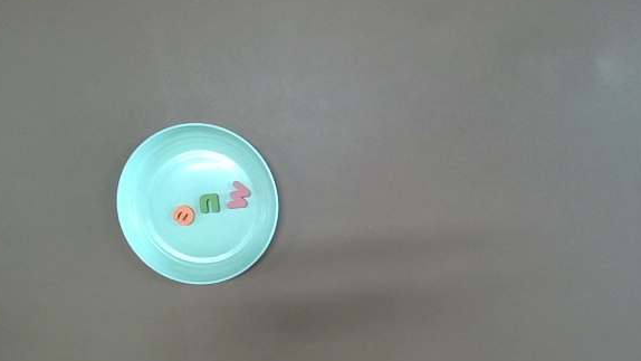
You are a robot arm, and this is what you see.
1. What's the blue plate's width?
It's about 0.197 m across.
